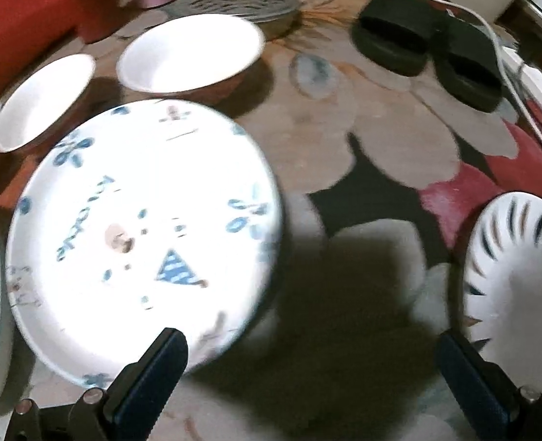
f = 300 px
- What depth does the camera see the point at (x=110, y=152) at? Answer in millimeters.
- 199 millimeters.
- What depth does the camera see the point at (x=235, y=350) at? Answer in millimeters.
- 165 millimeters.
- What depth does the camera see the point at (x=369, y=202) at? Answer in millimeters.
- 209 millimeters.
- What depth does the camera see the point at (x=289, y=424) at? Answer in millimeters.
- 147 millimeters.
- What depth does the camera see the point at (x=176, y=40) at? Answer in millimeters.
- 226 millimeters.
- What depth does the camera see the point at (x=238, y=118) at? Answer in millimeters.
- 234 millimeters.
